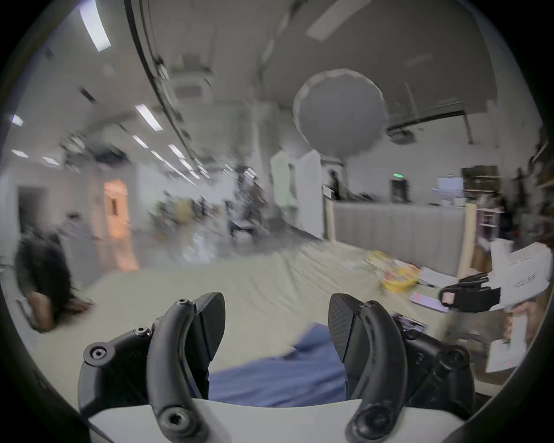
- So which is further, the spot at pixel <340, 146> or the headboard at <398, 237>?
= spot at pixel <340, 146>
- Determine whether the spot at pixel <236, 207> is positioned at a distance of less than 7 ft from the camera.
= no
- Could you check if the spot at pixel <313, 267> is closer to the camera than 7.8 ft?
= yes
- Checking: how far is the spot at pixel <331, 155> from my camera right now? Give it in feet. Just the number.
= 4.7
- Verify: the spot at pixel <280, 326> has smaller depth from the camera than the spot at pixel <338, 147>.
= yes
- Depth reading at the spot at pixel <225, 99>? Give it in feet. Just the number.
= 16.8
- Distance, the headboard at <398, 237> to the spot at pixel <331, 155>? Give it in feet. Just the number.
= 3.2
